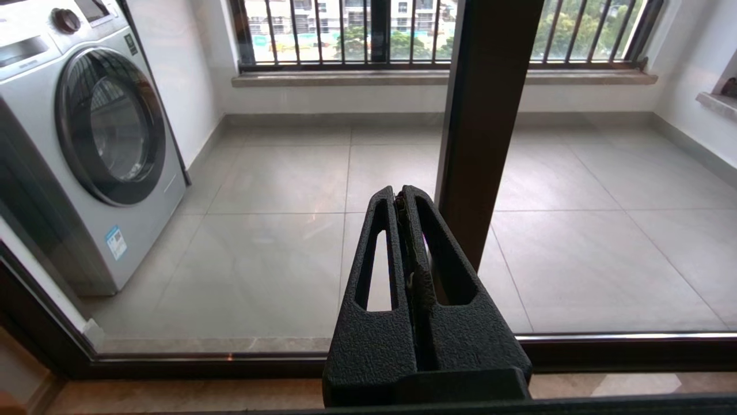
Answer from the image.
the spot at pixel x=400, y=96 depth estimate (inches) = 89
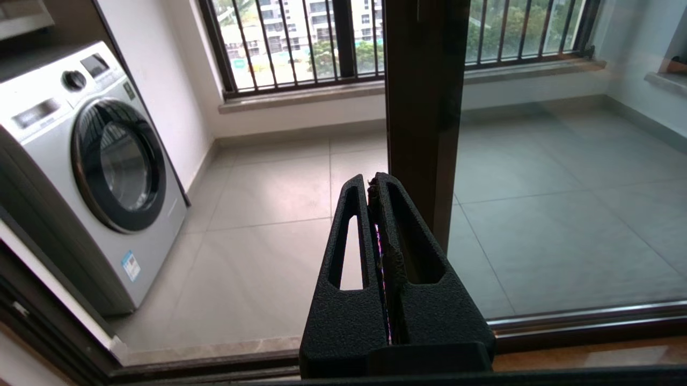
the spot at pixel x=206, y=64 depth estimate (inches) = 76
